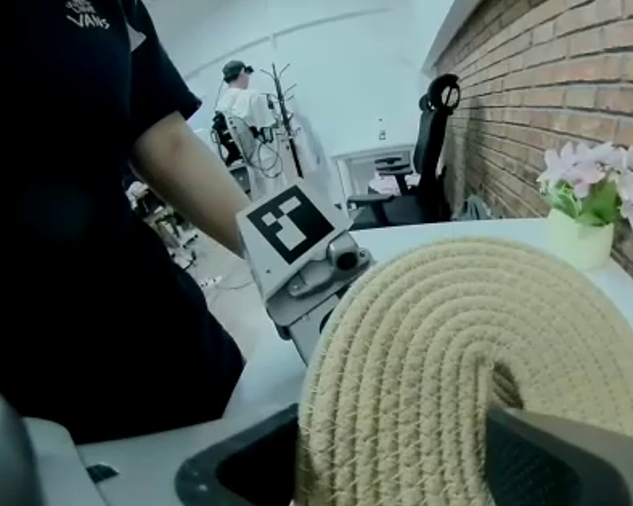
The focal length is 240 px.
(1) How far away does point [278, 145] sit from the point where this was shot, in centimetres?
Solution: 242.3 cm from the camera.
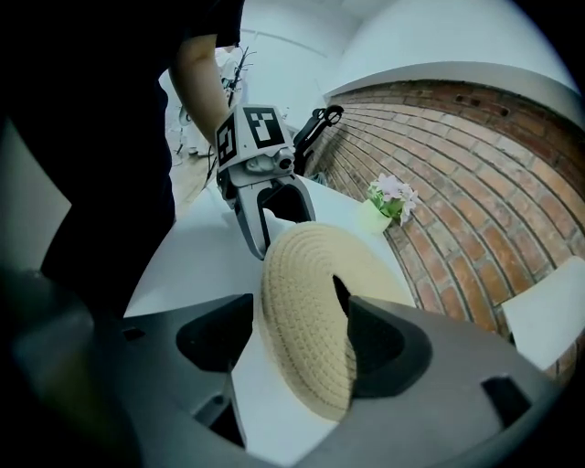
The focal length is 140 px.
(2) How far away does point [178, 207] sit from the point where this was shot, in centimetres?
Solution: 110.9 cm from the camera.
